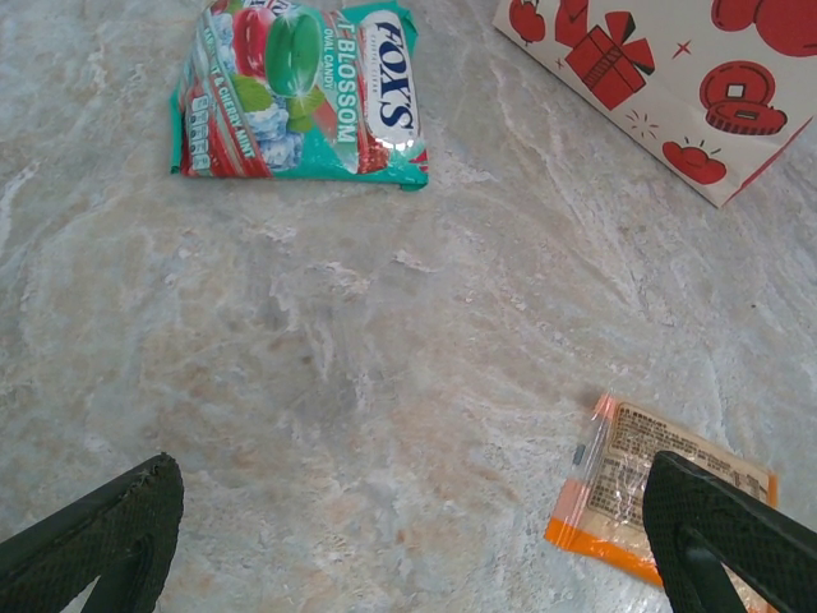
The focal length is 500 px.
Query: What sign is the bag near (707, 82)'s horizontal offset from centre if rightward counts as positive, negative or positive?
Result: Positive.
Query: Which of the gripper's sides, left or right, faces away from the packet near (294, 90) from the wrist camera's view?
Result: Right.
